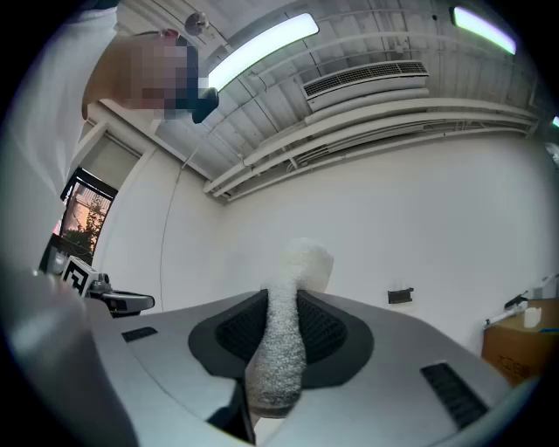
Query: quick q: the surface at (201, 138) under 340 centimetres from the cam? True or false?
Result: true
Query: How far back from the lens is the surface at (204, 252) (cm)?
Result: 206.7
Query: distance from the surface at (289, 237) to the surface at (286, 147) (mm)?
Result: 1176
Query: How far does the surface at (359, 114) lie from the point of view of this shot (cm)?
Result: 103.7
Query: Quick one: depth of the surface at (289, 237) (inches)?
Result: 61.1
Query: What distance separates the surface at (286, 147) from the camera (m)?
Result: 1.592
